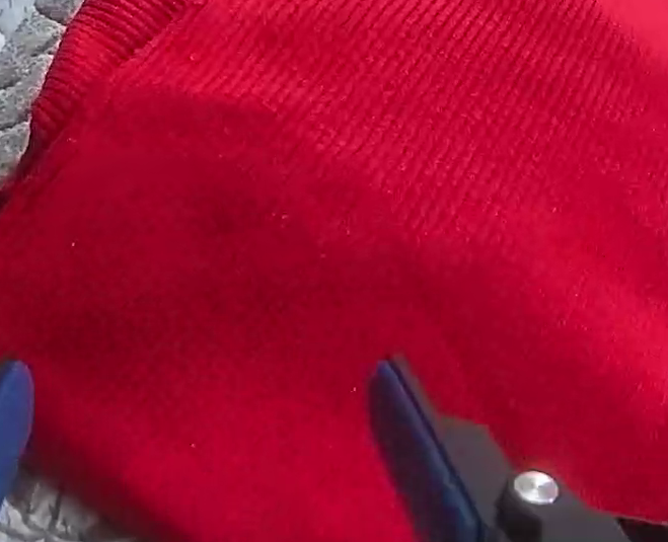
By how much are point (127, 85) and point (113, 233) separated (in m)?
0.04

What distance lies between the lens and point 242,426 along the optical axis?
161 mm

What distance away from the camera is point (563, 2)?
194mm

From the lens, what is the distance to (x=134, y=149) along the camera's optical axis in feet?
0.53

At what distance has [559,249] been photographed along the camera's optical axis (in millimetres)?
176

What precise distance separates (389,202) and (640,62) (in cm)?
11.0

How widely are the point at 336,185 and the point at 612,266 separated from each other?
89 millimetres

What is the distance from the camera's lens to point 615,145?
0.19 metres

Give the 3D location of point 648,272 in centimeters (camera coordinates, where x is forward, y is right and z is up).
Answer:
(17.9, 10.0, -0.2)

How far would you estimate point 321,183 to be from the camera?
0.558 ft

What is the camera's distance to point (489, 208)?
0.575ft

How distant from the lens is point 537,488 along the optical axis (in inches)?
3.28

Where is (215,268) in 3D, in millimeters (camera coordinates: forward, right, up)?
(164, -31, 0)

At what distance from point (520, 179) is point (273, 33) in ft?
0.28

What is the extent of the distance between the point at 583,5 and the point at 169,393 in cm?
18.6

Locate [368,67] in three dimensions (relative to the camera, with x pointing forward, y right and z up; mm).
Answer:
(181, 12, 61)

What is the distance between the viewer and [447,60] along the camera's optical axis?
0.608 ft

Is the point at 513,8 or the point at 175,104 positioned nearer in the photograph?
the point at 175,104

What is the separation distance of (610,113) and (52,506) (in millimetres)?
207

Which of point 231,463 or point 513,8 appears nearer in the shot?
point 231,463
